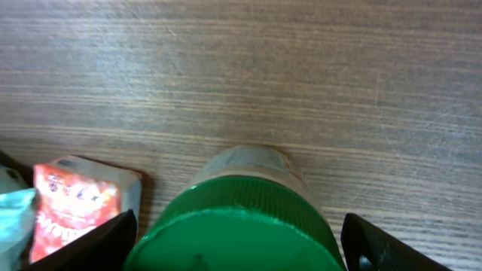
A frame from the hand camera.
Question: A robot must accept the correct claim about distance to the camera. Which does it accept: the green-lidded jar at (243, 223) is nearer or the red packet at (89, 190) is nearer?
A) the green-lidded jar is nearer B) the red packet is nearer
Answer: A

Question: After spinning the image a full circle, would the red packet at (89, 190) lie left or right of centre?
A) right B) left
Answer: B

Question: Flicking between left and right images of a stereo camera here, which would appear to jump less: the green-lidded jar at (243, 223) or the red packet at (89, 190)?
A) the green-lidded jar B) the red packet
Answer: B

Question: If you covered the right half of this photo with your hand, would most of the red packet at (89, 190) still be visible?
A) yes B) no
Answer: A

